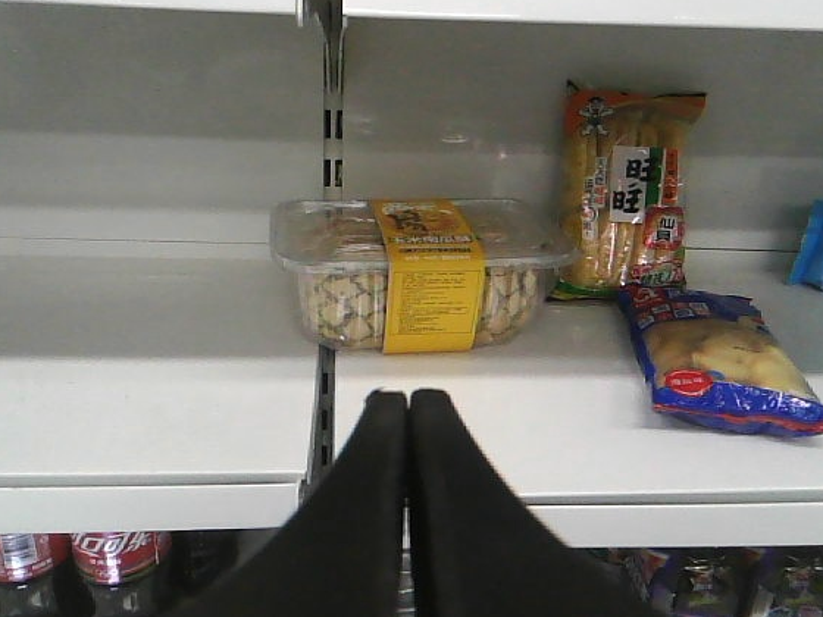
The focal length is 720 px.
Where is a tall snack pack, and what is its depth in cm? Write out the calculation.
Position in the image: (623, 152)
Edges: (622, 284), (636, 94)
Apparent span = √((636 - 622)² + (284 - 94)²) = 191 px
Real span ≈ 17.6 cm
Depth = focal length · real span / apparent span = 720 · 17.6 / 191 = 66.3 cm
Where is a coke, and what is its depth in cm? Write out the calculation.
Position in the image: (121, 564)
Edges: (87, 584), (169, 584)
Apparent span = 169 - 87 = 82 px
Real span ≈ 6.8 cm
Depth = focal length · real span / apparent span = 720 · 6.8 / 82 = 59.7 cm
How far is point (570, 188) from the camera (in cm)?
68.4
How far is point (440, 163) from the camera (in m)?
0.72
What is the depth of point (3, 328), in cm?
59.2
